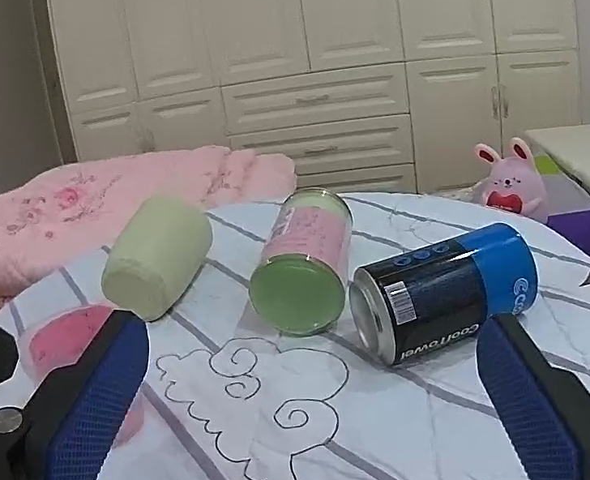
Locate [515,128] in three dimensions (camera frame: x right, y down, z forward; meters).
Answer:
(0.960, -0.471, 1.991)

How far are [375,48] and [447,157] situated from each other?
567 mm

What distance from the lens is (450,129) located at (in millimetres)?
2032

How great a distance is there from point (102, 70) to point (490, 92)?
174.8 centimetres

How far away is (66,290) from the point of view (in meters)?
0.464

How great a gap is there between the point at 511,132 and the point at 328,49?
876mm

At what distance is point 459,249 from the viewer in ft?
0.984

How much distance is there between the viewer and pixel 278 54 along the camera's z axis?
6.530ft

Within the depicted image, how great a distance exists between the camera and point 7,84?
2923mm

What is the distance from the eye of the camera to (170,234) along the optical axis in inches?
16.35

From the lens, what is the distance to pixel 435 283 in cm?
28.5

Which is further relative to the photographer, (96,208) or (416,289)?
(96,208)

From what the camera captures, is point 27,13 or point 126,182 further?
point 27,13

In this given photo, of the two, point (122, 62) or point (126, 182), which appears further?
point (122, 62)

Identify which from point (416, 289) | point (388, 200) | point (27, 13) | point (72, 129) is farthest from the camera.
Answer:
point (27, 13)

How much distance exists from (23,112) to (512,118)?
3.128 m

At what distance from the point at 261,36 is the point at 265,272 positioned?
1853 millimetres

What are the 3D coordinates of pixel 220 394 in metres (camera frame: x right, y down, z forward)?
(-0.047, 0.097, 0.300)

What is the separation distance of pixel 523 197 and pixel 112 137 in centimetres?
200.7

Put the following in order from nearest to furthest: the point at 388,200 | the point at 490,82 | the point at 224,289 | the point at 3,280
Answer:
the point at 224,289, the point at 388,200, the point at 3,280, the point at 490,82

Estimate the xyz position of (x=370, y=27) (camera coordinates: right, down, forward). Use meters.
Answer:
(0.309, -0.864, 1.901)

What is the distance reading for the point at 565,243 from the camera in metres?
0.401

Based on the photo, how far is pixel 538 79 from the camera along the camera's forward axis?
1.887 metres
